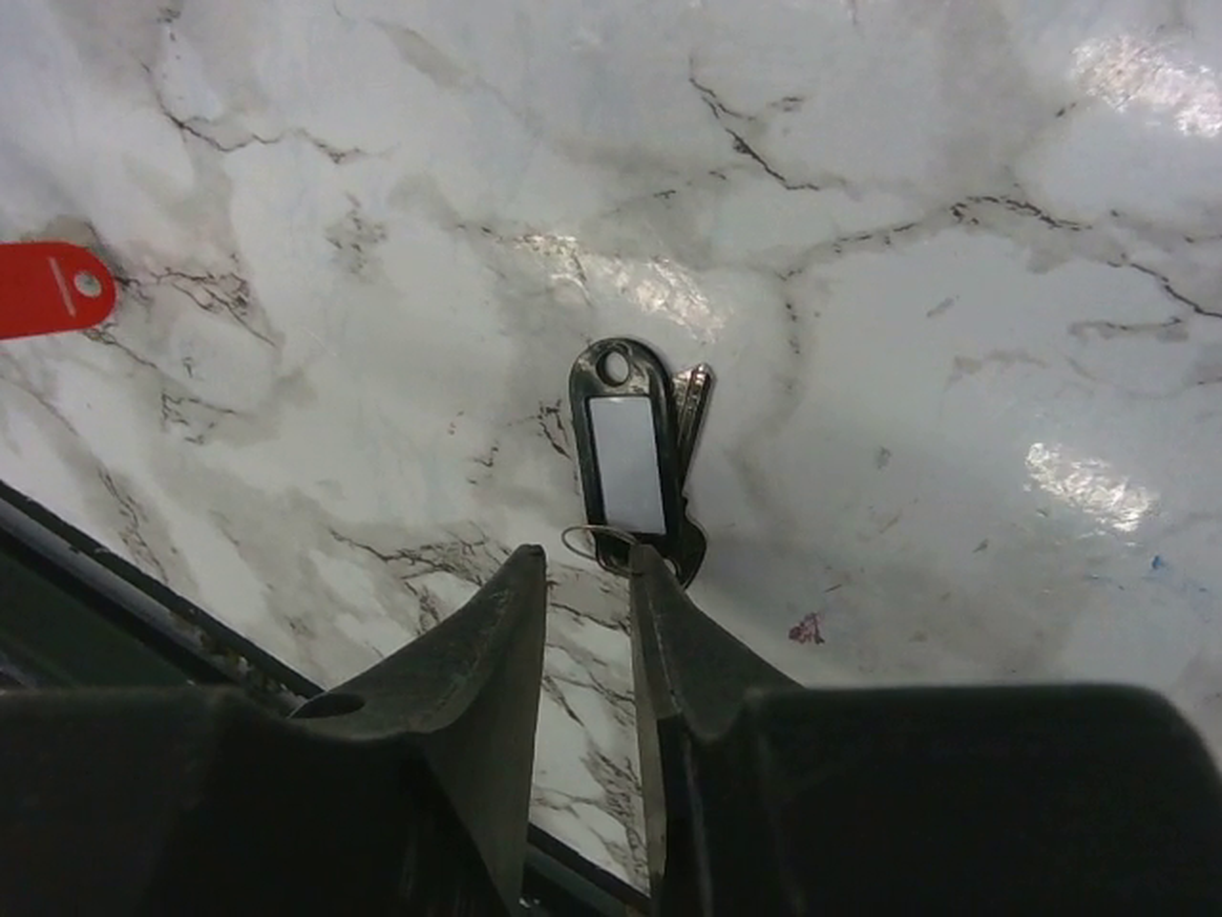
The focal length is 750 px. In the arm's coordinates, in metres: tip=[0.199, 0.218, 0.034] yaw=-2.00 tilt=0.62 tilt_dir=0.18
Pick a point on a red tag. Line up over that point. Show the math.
Red tag: at (58, 287)
Where the gripper would land: (620, 523)
Error right in the image ≈ -0.142 m
Error up in the image ≈ 0.047 m
Image right, in the arm's axes = (cos(yaw), sin(yaw)) = (cos(-2.00), sin(-2.00)) = (-0.416, -0.909)
Image up, in the arm's axes = (-sin(yaw), cos(yaw)) = (0.909, -0.416)
Move = error right × image right + error up × image up = -0.142 × (-0.416, -0.909) + 0.047 × (0.909, -0.416) = (0.102, 0.110) m
New position = tip + move = (0.199, 0.218) + (0.102, 0.110) = (0.301, 0.328) m
Distance to move = √(0.102² + 0.110²) = 0.150 m
Lined up before the move (within 0.02 m)? 0.150 ≥ 0.02, so no
